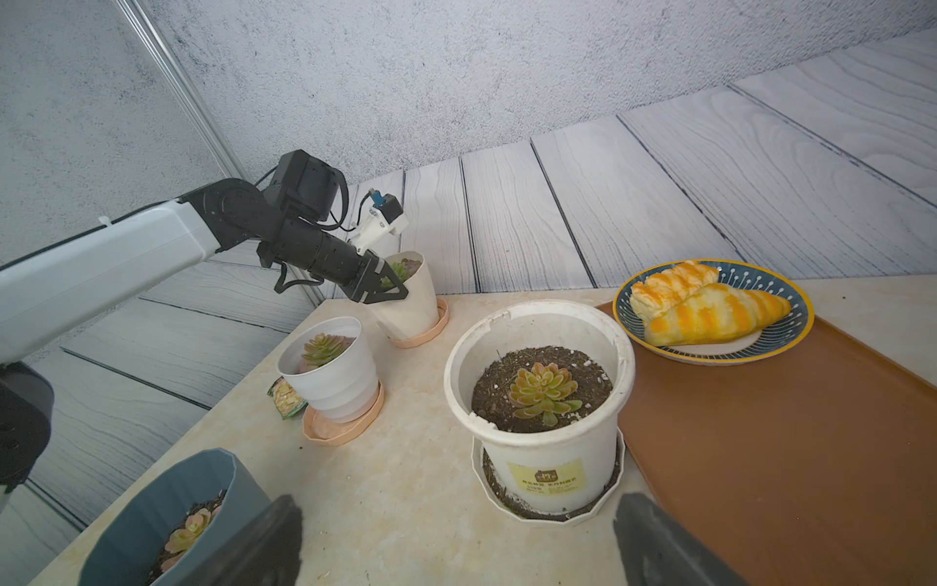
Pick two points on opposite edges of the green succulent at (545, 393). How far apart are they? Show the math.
Physical span ≈ 6.0 cm
Endpoints: (512, 403), (577, 385)
Apparent span = √((577 - 512)² + (403 - 385)²) = 67 px
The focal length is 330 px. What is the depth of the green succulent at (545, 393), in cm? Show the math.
Depth = focal length × physical span / apparent span = 330 × 6.0 / 67 = 29.6 cm
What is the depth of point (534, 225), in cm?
57.9
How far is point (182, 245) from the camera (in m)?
0.325
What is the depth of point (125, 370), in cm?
60.8
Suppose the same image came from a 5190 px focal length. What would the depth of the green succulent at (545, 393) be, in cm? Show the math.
Depth = focal length × physical span / apparent span = 5190 × 6.0 / 67 = 464.8 cm
